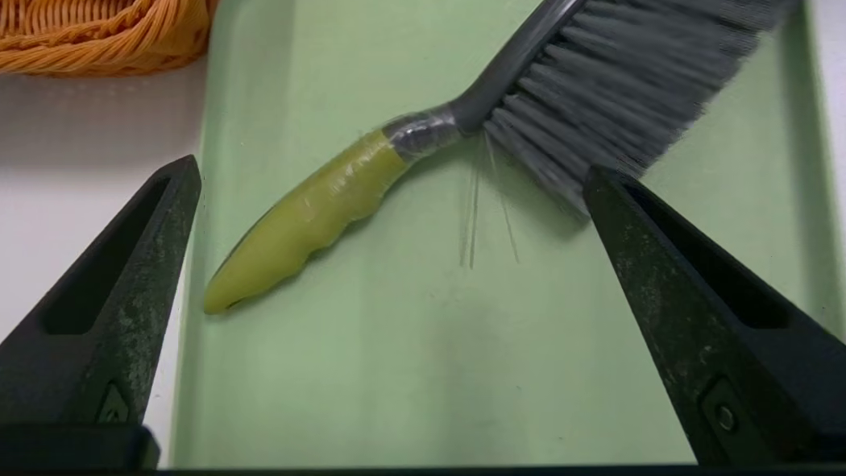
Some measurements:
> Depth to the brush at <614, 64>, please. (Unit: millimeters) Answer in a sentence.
Along the camera's viewing axis, the brush at <614, 64> is 189 millimeters out.
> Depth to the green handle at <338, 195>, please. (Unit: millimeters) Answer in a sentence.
Along the camera's viewing axis, the green handle at <338, 195> is 225 millimeters out.
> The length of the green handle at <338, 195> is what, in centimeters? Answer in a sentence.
Along its longest axis, the green handle at <338, 195> measures 11.3 centimeters.
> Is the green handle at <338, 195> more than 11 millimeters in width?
Yes.
